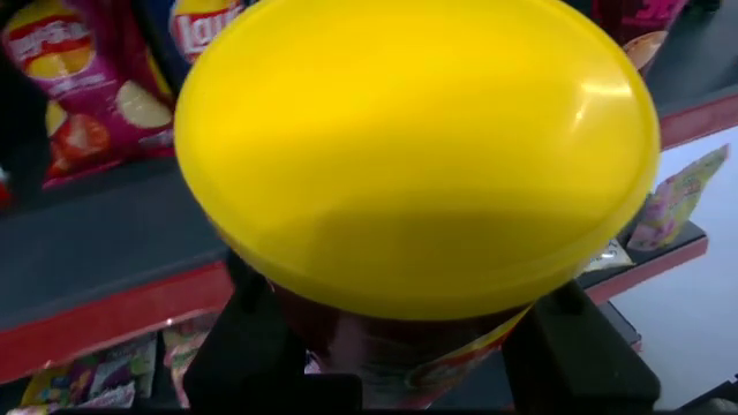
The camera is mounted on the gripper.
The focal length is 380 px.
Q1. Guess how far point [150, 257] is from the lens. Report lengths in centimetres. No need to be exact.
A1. It's about 32 cm away.

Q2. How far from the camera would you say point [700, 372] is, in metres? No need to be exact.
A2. Its depth is about 1.11 m.

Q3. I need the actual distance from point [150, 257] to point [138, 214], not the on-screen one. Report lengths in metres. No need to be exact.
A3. ~0.07 m

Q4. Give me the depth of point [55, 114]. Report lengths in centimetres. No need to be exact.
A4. It's 38 cm away.

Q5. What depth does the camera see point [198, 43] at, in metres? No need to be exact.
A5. Point [198, 43] sits about 0.42 m away.

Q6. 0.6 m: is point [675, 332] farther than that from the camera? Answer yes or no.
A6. yes

